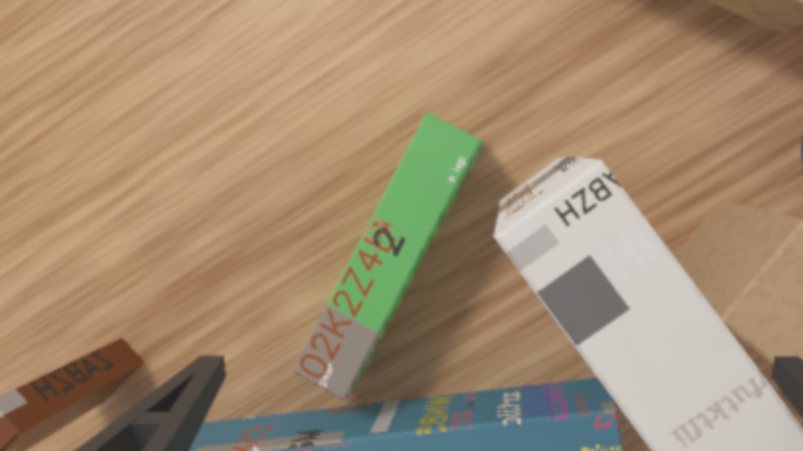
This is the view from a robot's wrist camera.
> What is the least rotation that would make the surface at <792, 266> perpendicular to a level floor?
roughly 90°
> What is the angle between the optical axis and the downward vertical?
roughly 11°
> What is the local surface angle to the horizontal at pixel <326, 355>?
roughly 0°
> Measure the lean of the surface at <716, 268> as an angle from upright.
roughly 0°
